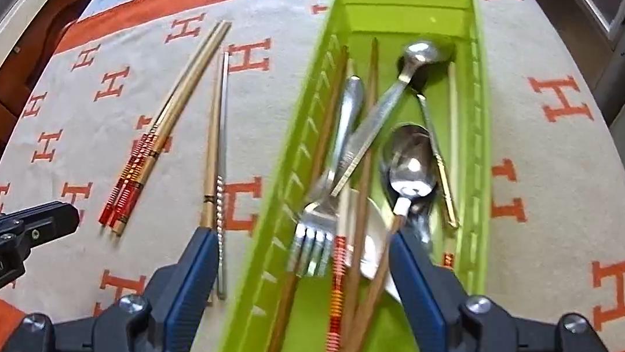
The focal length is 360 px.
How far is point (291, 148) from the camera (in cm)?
21.0
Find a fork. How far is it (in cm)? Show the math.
Position in the image: (313, 238)
Edges: (300, 213), (336, 221)
Size in pixels = √((336 - 300)² + (221 - 213)²) = 37 px
Actual size ≈ 2.1 cm
Distance = focal length × actual size / size in pixels = 360 × 2.1 / 37 = 20.4 cm
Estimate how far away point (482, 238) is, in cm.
14.9
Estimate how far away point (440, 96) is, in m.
0.25
